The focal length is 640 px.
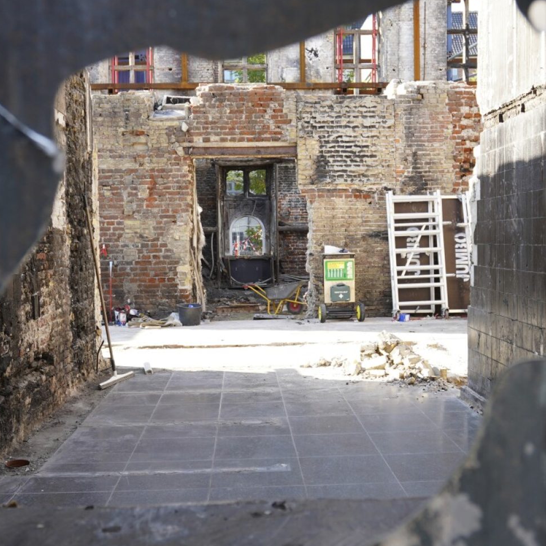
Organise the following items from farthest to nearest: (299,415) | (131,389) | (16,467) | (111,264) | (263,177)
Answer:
1. (263,177)
2. (111,264)
3. (131,389)
4. (299,415)
5. (16,467)

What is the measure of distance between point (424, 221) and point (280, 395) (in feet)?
21.3

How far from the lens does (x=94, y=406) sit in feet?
17.7

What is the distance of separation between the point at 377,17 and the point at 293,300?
941cm

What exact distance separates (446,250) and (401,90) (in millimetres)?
3010

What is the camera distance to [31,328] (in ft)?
15.4

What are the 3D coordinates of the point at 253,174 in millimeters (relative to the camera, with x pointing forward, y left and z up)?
(23212, 706, 3576)

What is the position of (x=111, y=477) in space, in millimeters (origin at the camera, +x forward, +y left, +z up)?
(3654, 926, -1169)

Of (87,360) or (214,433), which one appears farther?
(87,360)

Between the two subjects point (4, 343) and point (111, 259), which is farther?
point (111, 259)

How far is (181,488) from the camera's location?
3.46 meters

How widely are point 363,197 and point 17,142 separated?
10772 millimetres

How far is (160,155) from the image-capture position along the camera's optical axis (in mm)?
11268

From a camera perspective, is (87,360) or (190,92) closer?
(87,360)

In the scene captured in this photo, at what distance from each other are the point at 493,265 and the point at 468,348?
0.87 meters

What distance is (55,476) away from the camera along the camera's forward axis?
3680 millimetres

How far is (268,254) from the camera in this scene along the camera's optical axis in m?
19.5

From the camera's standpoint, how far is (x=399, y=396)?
5491 mm

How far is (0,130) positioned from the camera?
84cm

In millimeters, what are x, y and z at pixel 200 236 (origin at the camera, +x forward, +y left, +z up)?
(12477, 1416, 711)

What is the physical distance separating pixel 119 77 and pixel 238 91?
1220cm

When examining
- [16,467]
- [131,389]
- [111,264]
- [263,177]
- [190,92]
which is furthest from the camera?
[263,177]

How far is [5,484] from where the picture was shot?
3509mm
